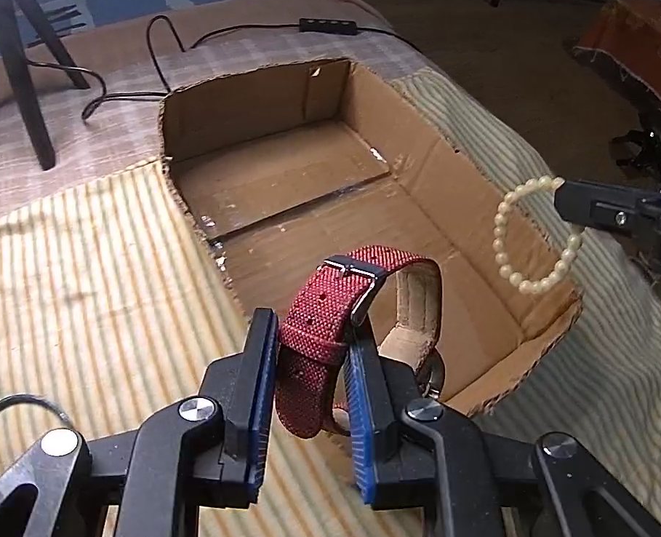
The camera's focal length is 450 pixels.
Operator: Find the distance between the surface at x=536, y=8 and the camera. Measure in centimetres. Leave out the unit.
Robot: 161.0
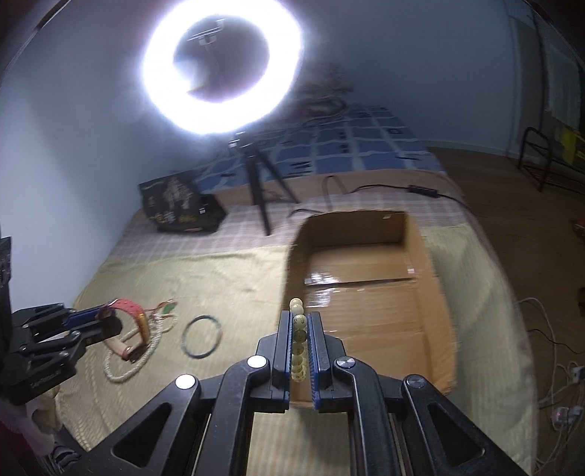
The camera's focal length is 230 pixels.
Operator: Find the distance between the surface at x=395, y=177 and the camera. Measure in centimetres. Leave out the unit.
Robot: 51.4
